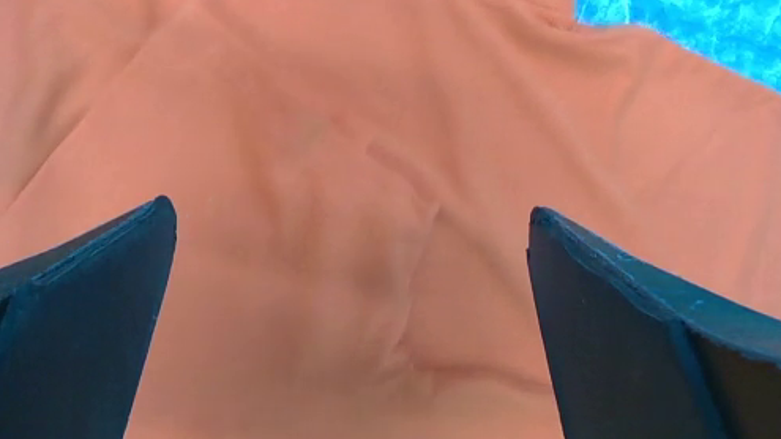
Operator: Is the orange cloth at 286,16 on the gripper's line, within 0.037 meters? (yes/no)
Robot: No
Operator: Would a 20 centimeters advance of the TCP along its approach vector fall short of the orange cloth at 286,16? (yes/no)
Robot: No
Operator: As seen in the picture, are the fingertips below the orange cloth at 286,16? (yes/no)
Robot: Yes
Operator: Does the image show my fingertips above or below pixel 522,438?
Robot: Above
